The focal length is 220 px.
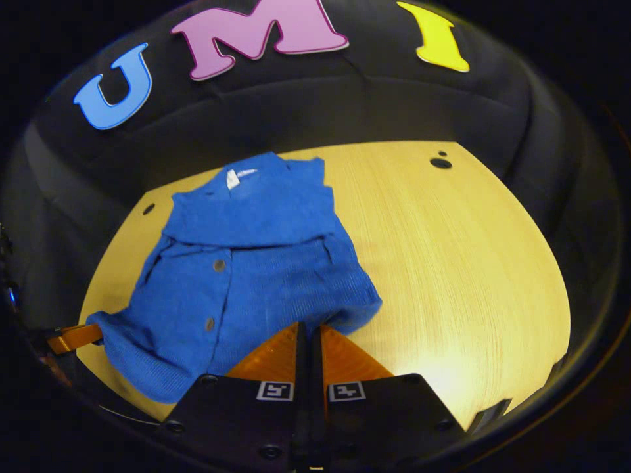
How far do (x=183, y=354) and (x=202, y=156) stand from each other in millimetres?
596

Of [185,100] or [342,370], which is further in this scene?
[185,100]

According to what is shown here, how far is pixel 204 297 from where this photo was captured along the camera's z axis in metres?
0.266

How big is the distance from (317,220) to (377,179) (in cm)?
19.0

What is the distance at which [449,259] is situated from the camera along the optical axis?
262mm

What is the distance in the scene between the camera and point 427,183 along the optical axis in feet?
1.262

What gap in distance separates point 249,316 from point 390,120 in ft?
1.998

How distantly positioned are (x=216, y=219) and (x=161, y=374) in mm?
321

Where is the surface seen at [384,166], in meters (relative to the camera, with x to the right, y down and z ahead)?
(0.162, -0.185, 0.447)

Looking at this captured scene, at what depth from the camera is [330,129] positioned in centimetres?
50.4

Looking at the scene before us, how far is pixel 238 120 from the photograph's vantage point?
44.8 cm

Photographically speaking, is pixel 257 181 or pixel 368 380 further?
pixel 257 181

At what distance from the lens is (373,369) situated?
0.257 feet

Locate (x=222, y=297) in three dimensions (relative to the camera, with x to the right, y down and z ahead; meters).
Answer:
(-0.130, 0.097, 0.263)

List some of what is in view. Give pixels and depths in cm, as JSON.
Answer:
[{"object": "small white tag", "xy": [231, 179], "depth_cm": 50.5}]

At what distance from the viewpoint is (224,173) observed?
1.735ft

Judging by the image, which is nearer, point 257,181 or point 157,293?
point 157,293

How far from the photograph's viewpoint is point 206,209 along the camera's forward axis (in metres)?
0.410
